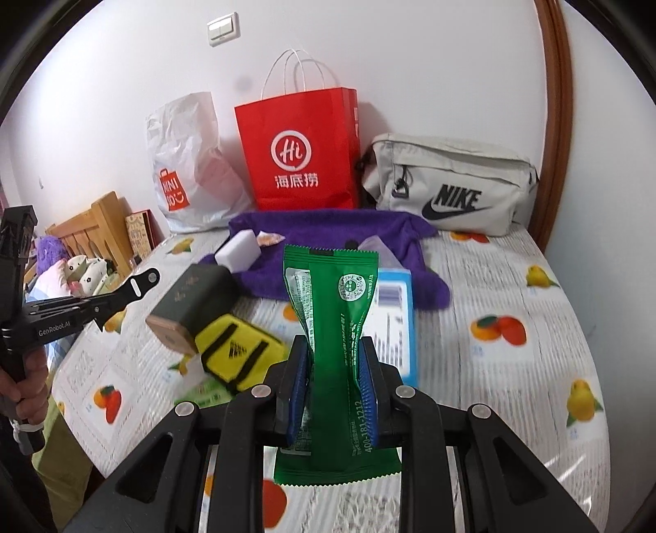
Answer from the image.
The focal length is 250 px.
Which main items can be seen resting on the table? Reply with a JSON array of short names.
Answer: ["white plastic bag", "red paper bag", "Nike bag", "purple cloth", "dark box", "small white object", "yellow and black pouch", "green packet", "blue and white package"]
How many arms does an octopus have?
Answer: An octopus has eight arms.
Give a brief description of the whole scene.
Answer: A gripper reaches over a table covered with a fruit-patterned cloth, with a shiny packet between its jaws. Bags stand along the back near a white wall, and a purple cloth and several small items lie in front of them. Off to the left are a wooden bed frame and some soft toys.
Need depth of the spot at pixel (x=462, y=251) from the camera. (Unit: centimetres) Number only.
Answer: 41.3
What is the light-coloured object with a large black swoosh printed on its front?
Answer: It is a Nike bag.
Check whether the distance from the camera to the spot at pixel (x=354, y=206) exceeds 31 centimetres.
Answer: yes
